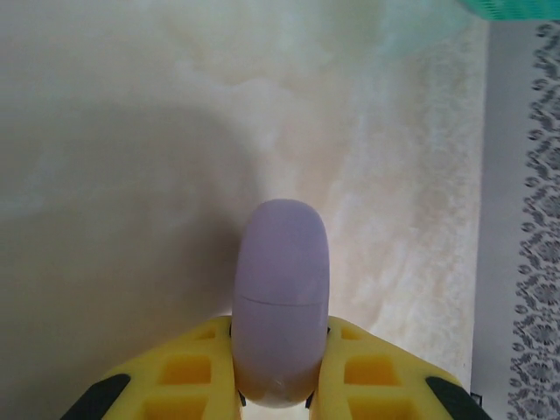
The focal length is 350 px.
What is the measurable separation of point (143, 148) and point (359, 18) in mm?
123

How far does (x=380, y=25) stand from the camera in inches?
6.63

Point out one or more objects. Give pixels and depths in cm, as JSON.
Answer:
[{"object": "lilac round charging case", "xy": [280, 289], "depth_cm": 6.9}]

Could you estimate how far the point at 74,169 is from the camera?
0.230 feet

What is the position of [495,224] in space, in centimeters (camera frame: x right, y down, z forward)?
(30.5, 1.6, 47.0)

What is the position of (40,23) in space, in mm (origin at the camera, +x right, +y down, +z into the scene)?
(-44, -35, 63)

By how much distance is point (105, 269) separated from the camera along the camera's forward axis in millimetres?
76

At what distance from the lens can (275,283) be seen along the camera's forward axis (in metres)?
0.069

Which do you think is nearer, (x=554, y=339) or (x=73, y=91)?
(x=73, y=91)

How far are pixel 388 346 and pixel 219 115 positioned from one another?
74mm

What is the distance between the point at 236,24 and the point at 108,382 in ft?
0.313

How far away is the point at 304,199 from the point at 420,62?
0.481 feet

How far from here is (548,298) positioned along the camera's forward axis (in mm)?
450

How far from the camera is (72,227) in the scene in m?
0.070

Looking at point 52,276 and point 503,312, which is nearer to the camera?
point 52,276

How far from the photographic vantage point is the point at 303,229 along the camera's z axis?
0.075 metres

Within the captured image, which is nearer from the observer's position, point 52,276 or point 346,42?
point 52,276

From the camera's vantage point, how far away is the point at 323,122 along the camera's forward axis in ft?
0.451
